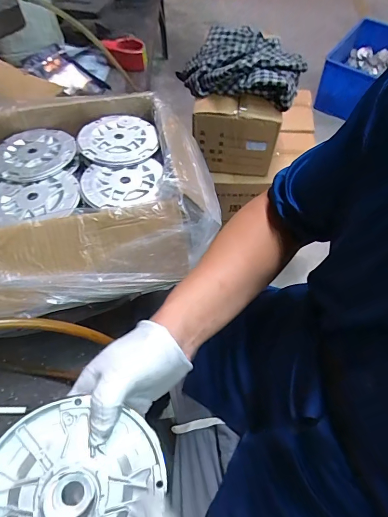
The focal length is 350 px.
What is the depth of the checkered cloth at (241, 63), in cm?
103.1
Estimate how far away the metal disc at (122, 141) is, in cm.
61.6
